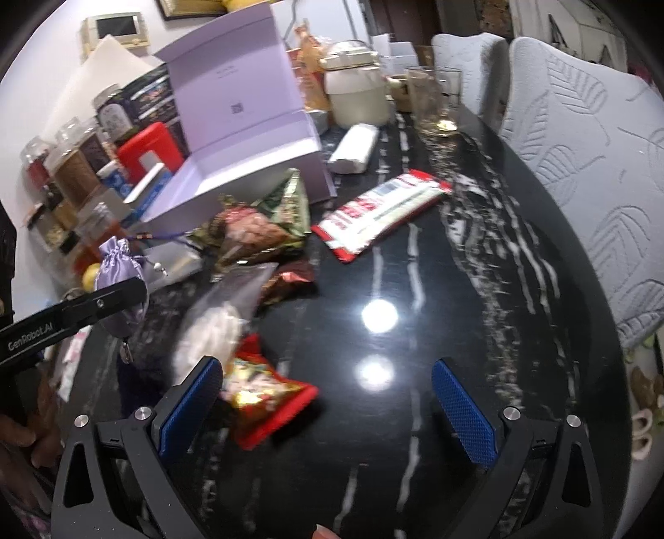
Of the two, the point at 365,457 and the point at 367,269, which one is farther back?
The point at 367,269
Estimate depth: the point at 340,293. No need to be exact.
Approx. 19 centimetres
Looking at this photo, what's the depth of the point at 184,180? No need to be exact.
Approx. 34 centimetres
